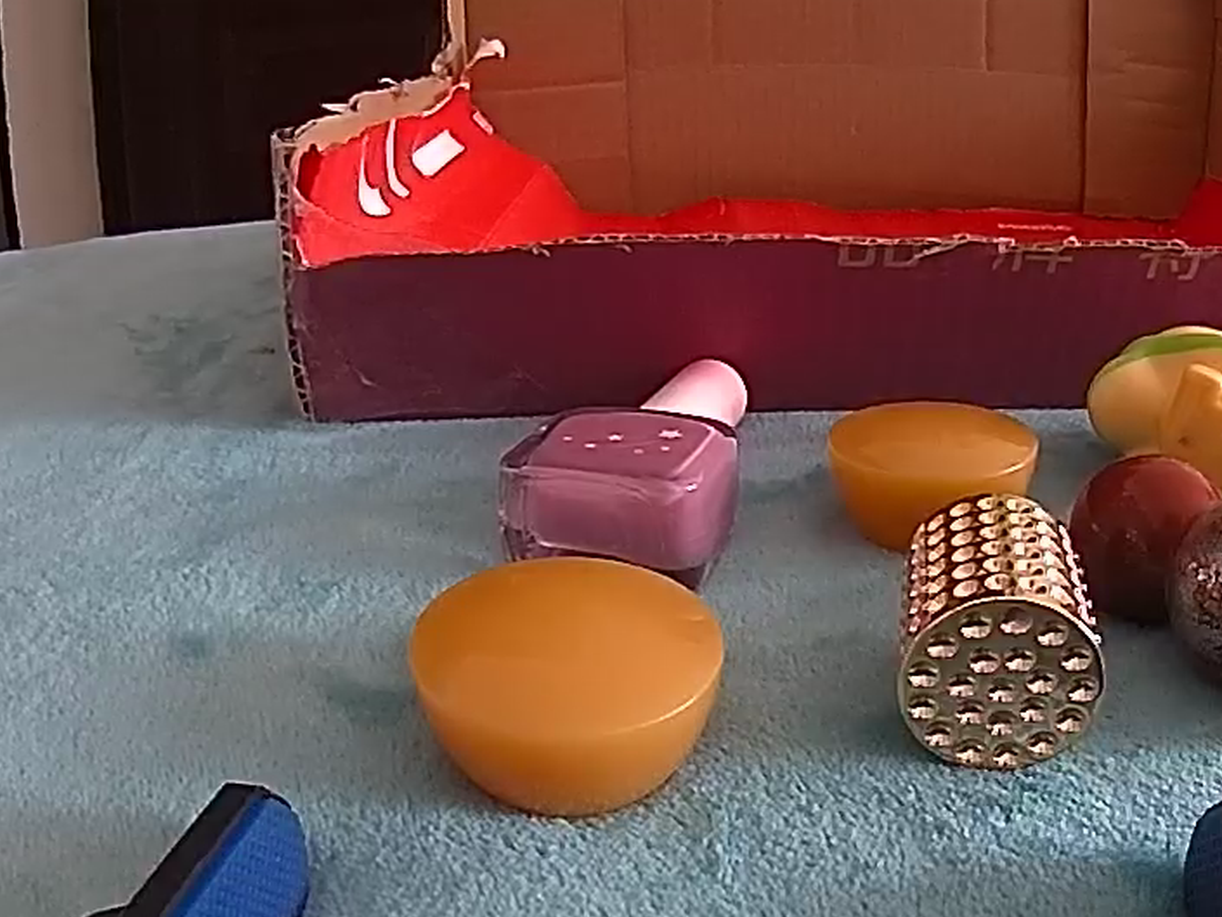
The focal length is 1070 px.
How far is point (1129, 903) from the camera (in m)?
0.104
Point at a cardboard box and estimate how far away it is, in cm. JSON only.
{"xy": [1023, 155], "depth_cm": 46.6}
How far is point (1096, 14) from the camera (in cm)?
43.8
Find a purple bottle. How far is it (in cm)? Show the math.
Position in the image: (598, 482)
Opposite edges: (506, 454), (736, 476)
Apparent size = sqrt((736 - 506)^2 + (476 - 454)^2) = 231 px
Real size ≈ 3.7 cm
Distance from the camera = focal length * real size / apparent size = 1070 * 3.7 / 231 = 17.1 cm
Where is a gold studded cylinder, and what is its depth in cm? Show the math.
Position in the image: (1004, 663)
Opposite edges: (900, 631), (1098, 631)
Apparent size = 1098 - 900 = 198 px
Real size ≈ 2.3 cm
Distance from the camera = focal length * real size / apparent size = 1070 * 2.3 / 198 = 12.4 cm
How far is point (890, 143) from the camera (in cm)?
46.1
